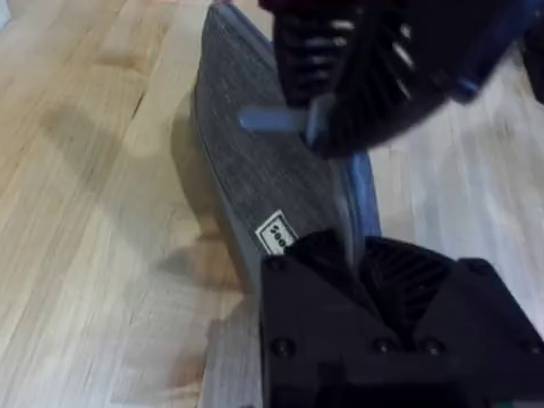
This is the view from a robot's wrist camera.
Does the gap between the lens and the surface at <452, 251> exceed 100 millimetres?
yes
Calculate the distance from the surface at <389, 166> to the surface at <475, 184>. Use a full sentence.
The estimated distance from the surface at <475, 184> to the surface at <389, 166> is 79 millimetres.
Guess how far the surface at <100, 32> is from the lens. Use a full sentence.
The surface at <100, 32> has a depth from the camera of 346 millimetres.
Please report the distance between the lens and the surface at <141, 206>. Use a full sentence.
The z-distance from the camera to the surface at <141, 206> is 274 millimetres.
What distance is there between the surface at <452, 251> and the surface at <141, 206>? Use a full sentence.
A straight line from the surface at <452, 251> to the surface at <141, 206> would be 232 millimetres long.
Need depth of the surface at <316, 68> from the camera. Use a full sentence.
The camera's distance to the surface at <316, 68> comes out to 177 millimetres.
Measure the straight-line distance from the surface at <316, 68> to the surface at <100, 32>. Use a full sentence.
From the surface at <316, 68> to the surface at <100, 32> it is 252 millimetres.
